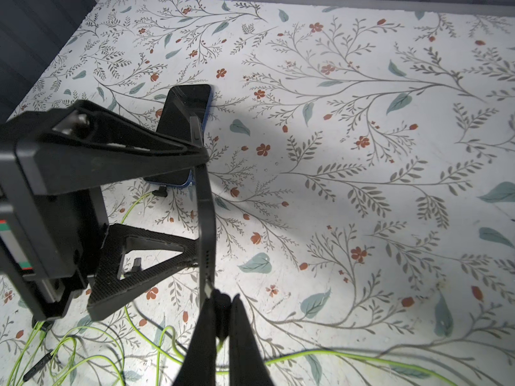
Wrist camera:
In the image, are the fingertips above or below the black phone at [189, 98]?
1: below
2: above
1
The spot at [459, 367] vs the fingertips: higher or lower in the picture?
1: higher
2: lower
2
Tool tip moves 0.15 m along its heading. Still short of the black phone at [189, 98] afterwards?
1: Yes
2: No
1
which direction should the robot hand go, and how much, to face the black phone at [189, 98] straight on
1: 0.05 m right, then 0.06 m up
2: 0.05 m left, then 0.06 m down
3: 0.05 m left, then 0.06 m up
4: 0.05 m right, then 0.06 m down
3
